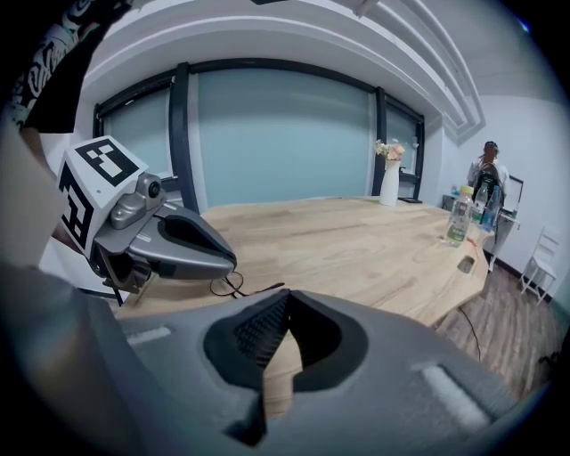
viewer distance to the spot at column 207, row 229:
16 centimeters.
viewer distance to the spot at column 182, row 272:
11 centimeters.
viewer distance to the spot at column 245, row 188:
101 centimeters.
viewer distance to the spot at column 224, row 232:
37 centimeters.
